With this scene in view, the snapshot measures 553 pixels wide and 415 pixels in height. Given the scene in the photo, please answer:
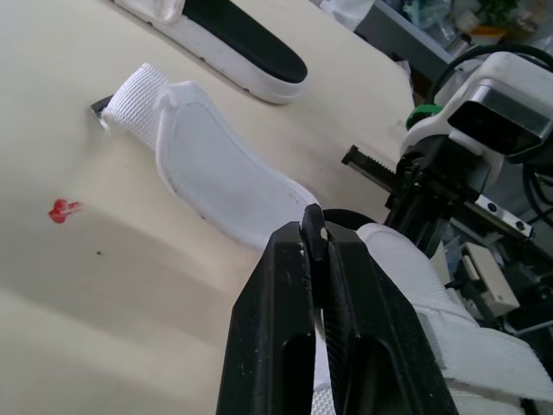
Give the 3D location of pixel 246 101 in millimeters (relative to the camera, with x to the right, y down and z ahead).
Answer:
(-27, -88, 284)

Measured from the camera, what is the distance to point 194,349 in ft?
0.492

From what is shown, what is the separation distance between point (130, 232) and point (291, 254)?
0.118 meters

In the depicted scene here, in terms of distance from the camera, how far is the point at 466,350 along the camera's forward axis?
0.104m

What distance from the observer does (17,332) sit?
0.122 metres

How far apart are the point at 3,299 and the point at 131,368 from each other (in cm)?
5.4

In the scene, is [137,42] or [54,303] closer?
[54,303]

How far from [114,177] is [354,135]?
9.59 inches

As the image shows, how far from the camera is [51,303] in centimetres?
13.2

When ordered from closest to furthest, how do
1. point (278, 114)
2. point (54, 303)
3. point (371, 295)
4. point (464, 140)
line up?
point (371, 295)
point (54, 303)
point (464, 140)
point (278, 114)

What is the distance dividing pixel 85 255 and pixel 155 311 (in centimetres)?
4.0

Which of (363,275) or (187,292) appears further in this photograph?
(187,292)

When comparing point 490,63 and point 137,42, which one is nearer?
point 490,63

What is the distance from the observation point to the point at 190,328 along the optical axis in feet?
0.505

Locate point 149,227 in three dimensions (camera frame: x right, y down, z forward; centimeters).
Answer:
(-6.6, 1.0, 17.2)

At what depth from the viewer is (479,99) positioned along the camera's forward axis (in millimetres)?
154

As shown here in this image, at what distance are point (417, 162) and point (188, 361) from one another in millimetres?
171

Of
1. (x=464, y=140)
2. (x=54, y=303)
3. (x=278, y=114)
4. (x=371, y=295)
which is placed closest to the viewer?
(x=371, y=295)

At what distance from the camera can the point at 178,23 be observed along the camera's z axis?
26.5 centimetres

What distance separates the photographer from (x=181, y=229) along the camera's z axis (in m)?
0.181

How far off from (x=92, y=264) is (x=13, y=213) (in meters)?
0.039

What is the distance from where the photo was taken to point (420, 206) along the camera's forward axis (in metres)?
0.198

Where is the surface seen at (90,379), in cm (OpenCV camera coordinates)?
(-7.0, 6.4, 12.4)
